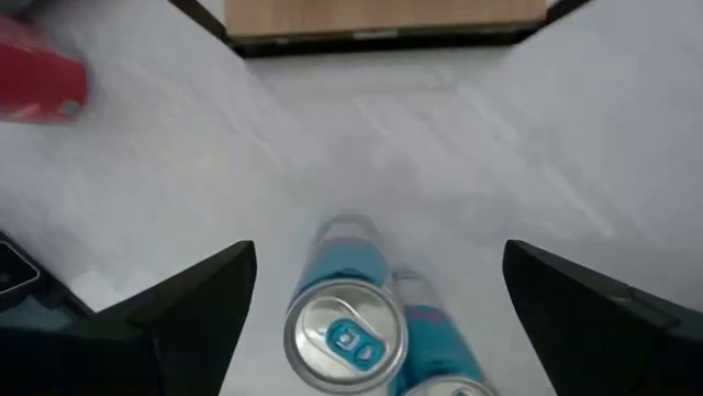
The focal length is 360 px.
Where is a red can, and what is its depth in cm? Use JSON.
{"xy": [42, 76], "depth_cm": 21.5}
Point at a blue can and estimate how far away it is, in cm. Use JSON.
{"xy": [345, 329], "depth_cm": 14.7}
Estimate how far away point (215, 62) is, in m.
0.262
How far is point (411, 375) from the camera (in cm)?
16.0
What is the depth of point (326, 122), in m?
0.267
